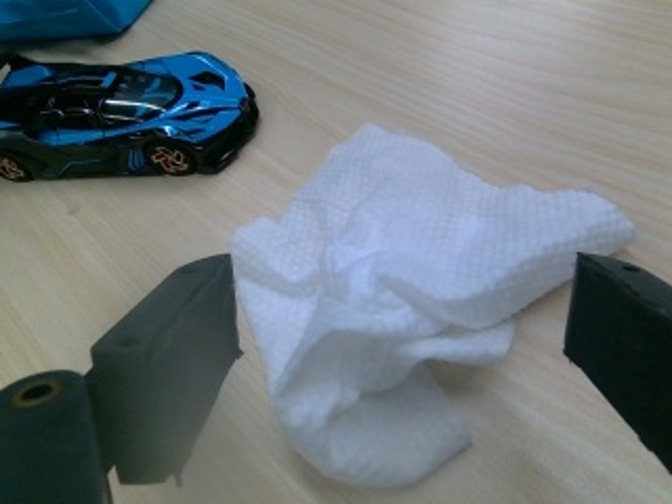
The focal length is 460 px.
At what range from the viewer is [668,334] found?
0.217 feet

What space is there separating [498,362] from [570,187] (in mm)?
82

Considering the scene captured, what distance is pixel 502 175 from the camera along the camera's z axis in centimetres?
19.0

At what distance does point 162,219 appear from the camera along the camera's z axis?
21.1 cm

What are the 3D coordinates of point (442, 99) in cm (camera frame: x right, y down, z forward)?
(5.3, -7.6, 22.5)

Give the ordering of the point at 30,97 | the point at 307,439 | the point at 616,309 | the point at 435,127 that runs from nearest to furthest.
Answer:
the point at 616,309 < the point at 307,439 < the point at 435,127 < the point at 30,97

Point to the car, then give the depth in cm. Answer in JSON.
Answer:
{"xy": [101, 116], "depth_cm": 22.0}

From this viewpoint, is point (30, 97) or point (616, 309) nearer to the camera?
point (616, 309)

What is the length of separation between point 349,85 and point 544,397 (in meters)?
0.182

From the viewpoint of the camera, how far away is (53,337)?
18.4 cm

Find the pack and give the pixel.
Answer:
(34, 17)

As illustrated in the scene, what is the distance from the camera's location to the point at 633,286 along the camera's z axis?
0.247ft

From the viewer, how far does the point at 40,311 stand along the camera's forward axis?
0.193 meters

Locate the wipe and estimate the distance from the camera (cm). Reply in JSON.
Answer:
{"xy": [402, 292], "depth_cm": 13.1}

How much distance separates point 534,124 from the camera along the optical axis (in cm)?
20.4

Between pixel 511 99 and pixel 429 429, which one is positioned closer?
pixel 429 429

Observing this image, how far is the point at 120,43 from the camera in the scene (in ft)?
1.035

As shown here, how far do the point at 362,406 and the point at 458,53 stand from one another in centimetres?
19.8

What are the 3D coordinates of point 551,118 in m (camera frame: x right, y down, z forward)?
(0.100, -0.062, 0.204)

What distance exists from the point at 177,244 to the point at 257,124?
3.09 inches
